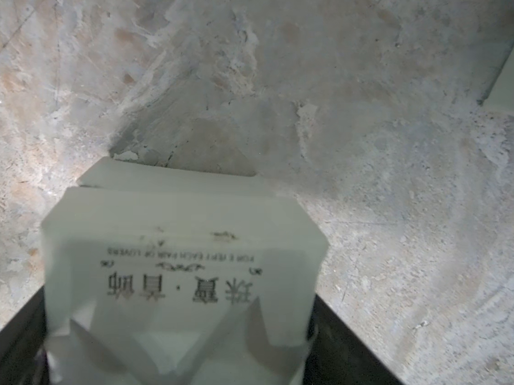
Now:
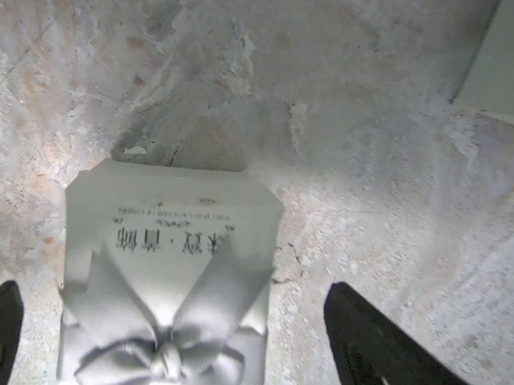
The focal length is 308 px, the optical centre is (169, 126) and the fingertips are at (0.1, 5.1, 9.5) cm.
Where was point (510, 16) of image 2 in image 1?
out of view
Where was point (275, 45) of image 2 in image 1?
[282, 38]
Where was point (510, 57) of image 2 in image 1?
out of view
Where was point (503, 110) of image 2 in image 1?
out of view
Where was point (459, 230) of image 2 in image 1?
[484, 245]
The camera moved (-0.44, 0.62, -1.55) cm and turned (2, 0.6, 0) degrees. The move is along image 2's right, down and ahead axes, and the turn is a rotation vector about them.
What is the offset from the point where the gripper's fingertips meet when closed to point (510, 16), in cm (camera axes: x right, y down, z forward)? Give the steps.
Same point in image 1: out of view, so can't triangulate
Depth by eye ≈ 12.9 cm
Right of the camera ≈ 14.4 cm
Down from the camera ≈ -4.3 cm
From the fingertips = (right, down, depth) − fingertips = (14.4, -4.3, 12.9) − (0.1, 5.1, 9.5) = (14.3, -9.4, 3.4) cm
Would closing now pinch that exact spot? no
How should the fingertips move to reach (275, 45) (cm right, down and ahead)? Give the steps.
Same point in image 1: (282, 38)
Lens distortion: small
With the camera's turn undone = (282, 38) rotated by (-2, -0.6, 0) degrees = (277, 50)
Parallax in y = 50 − 45 = 5 px, too small to triangulate
Depth by eye ≈ 15.0 cm
Right of the camera ≈ 5.2 cm
Down from the camera ≈ -3.7 cm
From the fingertips = (right, down, depth) − fingertips = (5.2, -3.7, 15.0) − (0.1, 5.1, 9.5) = (5.1, -8.8, 5.5) cm
Would closing now pinch that exact spot? no
